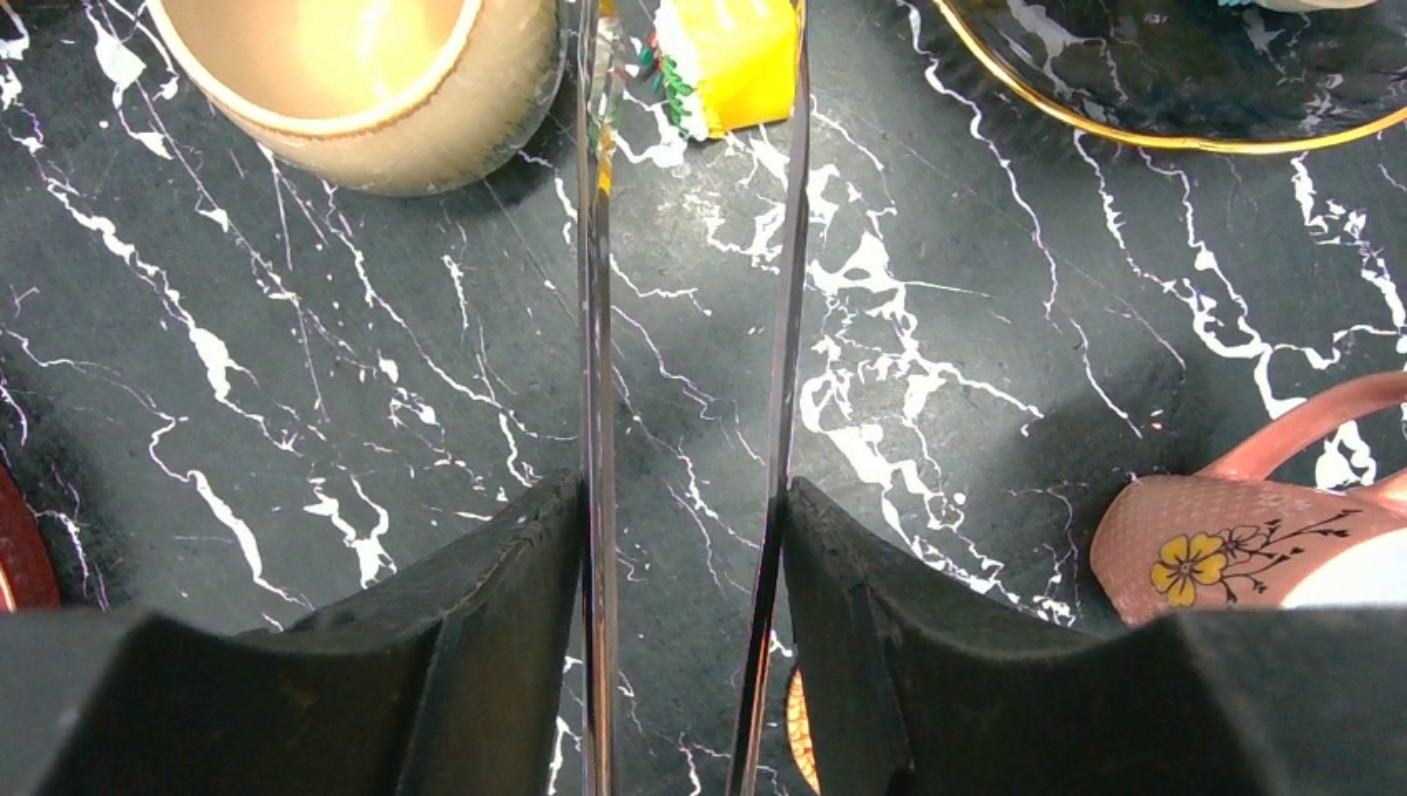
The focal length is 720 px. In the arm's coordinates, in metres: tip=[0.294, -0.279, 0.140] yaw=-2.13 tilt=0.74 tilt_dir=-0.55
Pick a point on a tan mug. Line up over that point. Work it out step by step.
Tan mug: pixel (447, 100)
Where the gripper would land: (687, 408)
Error right in the image ≈ -0.058 m
Error up in the image ≈ 0.087 m
Image right, in the arm's axes = (cos(yaw), sin(yaw)) = (cos(-2.13), sin(-2.13)) = (-0.531, -0.848)
Image up, in the arm's axes = (-sin(yaw), cos(yaw)) = (0.848, -0.531)
Move = error right × image right + error up × image up = -0.058 × (-0.531, -0.848) + 0.087 × (0.848, -0.531) = (0.105, 0.003) m
Target = tip + move = (0.294, -0.279) + (0.105, 0.003) = (0.399, -0.276) m
Length of the move = √(0.105² + 0.003²) = 0.105 m
Lined up before the move (within 0.02 m)? 0.105 ≥ 0.02, so no
